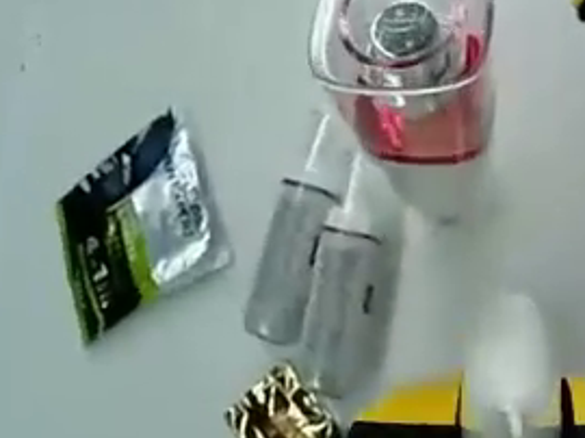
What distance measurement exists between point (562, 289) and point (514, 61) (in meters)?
0.135

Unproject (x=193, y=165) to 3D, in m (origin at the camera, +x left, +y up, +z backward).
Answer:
(0.068, 0.033, -0.303)

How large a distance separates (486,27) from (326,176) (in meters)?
0.156

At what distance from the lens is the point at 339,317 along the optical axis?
0.221 m

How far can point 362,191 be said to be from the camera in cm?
23.0

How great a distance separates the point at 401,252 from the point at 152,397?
0.199 m

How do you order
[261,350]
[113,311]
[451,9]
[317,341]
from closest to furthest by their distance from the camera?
[451,9] → [317,341] → [261,350] → [113,311]

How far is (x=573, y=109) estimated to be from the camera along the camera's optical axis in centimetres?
21.4

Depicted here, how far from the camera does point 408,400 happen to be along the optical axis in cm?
9.6

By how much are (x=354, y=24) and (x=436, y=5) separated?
0.018 metres

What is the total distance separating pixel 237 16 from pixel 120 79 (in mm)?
115

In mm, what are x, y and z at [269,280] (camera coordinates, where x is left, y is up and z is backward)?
(13, -31, -237)

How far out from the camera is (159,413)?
28.7 cm

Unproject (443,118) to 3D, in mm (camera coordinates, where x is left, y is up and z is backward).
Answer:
(-35, 24, -102)

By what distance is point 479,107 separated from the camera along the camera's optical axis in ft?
0.360

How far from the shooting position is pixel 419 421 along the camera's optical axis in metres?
0.087

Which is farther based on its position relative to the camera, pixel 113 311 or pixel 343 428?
pixel 113 311

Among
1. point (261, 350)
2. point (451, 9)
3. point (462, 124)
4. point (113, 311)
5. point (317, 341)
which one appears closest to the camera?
point (451, 9)

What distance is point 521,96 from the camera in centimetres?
22.8

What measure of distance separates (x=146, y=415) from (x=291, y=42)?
0.880ft

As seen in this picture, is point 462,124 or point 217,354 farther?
point 217,354

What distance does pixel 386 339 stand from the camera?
23.5cm
